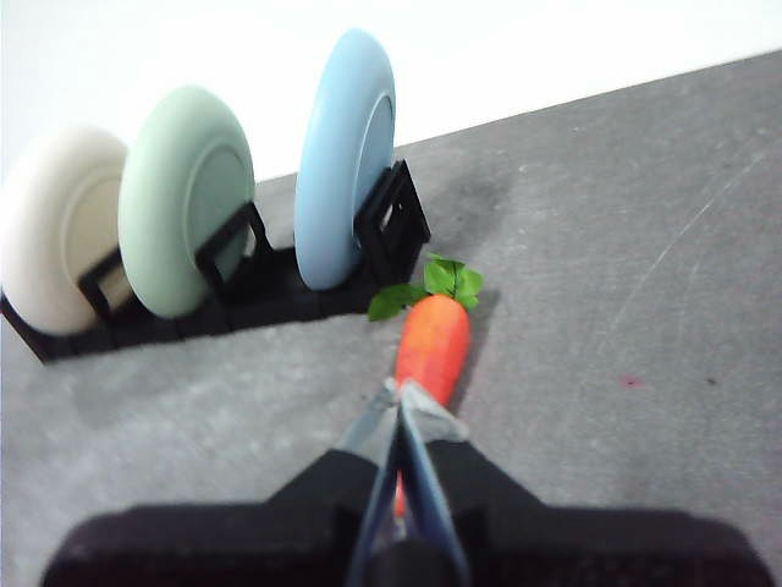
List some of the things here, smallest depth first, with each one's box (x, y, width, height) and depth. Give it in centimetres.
- orange toy carrot: [368, 254, 115, 152], 32.1 cm
- blue plate: [294, 29, 102, 261], 35.4 cm
- green plate: [119, 87, 135, 231], 41.5 cm
- white plate: [2, 126, 129, 209], 46.4 cm

